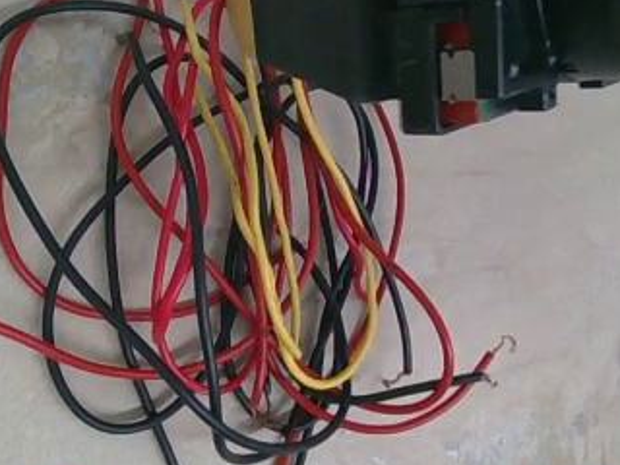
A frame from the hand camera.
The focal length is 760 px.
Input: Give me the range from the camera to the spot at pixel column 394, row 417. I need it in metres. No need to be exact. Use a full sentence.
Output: The depth at the spot at pixel column 394, row 417 is 0.30 m.
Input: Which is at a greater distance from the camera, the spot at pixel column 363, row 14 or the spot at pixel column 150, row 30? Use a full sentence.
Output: Seen from the camera, of the spot at pixel column 363, row 14 and the spot at pixel column 150, row 30 the further one is the spot at pixel column 150, row 30.
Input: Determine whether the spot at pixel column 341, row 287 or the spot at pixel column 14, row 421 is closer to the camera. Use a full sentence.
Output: Between the spot at pixel column 14, row 421 and the spot at pixel column 341, row 287, the nearer to the camera turns out to be the spot at pixel column 14, row 421.
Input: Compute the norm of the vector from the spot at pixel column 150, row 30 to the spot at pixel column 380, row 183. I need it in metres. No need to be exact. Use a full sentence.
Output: A string stretched from the spot at pixel column 150, row 30 to the spot at pixel column 380, row 183 would measure 0.11 m.
